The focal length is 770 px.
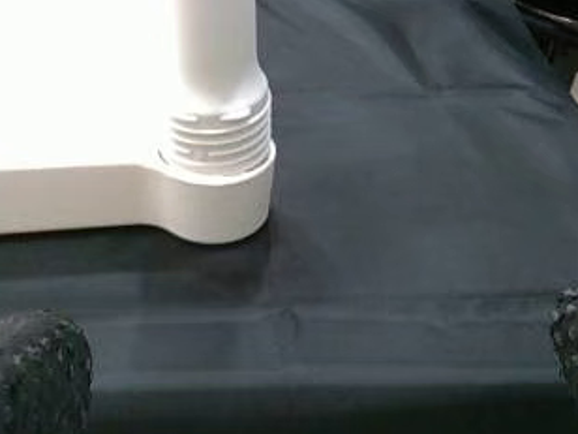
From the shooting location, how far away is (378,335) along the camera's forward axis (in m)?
0.321

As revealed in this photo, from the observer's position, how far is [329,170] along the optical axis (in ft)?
1.378

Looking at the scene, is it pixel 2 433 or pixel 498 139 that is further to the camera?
pixel 498 139

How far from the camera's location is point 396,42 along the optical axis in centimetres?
56.2

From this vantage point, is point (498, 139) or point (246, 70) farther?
point (498, 139)

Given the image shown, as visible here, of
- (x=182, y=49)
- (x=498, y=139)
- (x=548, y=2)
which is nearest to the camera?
(x=182, y=49)

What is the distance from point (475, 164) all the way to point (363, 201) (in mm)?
78

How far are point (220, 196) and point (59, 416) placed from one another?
0.812 feet

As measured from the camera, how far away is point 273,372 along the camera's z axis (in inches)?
12.03

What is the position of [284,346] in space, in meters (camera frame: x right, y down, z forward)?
(-0.002, 0.054, 0.314)

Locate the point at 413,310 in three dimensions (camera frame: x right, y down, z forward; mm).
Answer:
(55, 42, 333)

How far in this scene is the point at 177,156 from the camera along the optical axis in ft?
1.055

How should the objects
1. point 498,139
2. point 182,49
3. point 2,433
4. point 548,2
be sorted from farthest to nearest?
point 548,2 → point 498,139 → point 182,49 → point 2,433

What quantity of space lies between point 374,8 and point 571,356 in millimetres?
546

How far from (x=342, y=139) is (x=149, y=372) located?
0.665 feet

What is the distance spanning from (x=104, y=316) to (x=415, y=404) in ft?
0.443

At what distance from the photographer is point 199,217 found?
13.33 inches

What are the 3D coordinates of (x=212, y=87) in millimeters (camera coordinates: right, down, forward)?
(-31, -52, 309)

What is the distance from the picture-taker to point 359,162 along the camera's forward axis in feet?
1.410

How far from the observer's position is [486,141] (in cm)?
45.0

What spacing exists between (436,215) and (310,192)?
66mm

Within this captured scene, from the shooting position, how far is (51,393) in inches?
3.32

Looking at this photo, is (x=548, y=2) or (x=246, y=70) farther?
(x=548, y=2)
